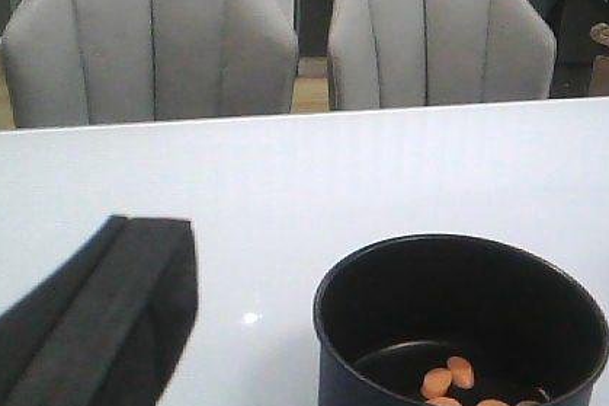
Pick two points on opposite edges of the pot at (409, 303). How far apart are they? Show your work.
Real size ≈ 15.8 cm
Edges: (320, 360), (605, 360)
Size in pixels = 605 - 320 = 285 px
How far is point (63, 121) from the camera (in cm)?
118.2
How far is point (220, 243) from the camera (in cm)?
64.2
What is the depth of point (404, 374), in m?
0.502
